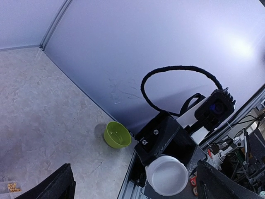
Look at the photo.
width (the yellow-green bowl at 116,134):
10.8 cm
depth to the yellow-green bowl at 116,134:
58.2 cm
